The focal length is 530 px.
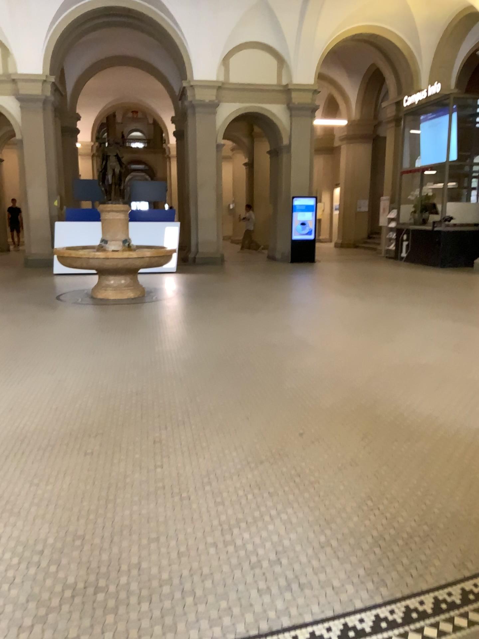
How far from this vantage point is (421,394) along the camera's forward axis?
4070 millimetres

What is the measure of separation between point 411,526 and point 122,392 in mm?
2455

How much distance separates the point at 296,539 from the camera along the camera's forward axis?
2.28 meters

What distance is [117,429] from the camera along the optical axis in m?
3.41

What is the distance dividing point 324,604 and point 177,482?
109 cm

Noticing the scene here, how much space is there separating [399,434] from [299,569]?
148 cm

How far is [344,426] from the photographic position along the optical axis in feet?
11.4

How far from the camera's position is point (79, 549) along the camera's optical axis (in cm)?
221

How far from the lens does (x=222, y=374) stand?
4551 mm

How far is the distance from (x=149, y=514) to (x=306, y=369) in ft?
8.09

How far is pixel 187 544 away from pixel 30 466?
3.73 ft

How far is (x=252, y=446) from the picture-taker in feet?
10.4

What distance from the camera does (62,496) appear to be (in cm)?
261

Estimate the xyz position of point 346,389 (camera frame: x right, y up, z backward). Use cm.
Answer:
(83, -56, -418)

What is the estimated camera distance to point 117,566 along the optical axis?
2.10 meters

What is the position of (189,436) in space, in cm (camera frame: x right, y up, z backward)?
(-32, -74, -331)

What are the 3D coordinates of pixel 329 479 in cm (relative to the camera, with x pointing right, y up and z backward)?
(46, -84, -278)
